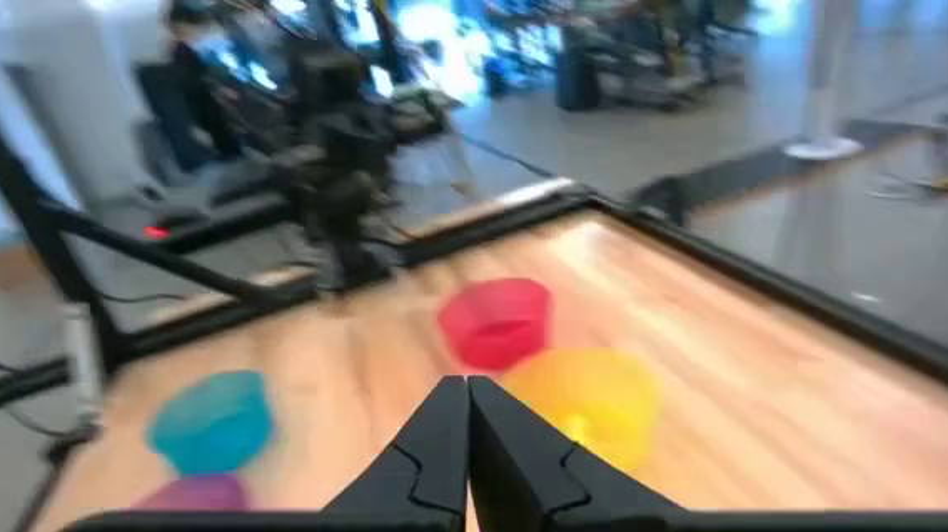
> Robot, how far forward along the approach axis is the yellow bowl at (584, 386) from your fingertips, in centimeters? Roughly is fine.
31
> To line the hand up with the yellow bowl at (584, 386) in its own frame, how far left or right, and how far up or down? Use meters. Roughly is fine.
right 0.13, down 0.17
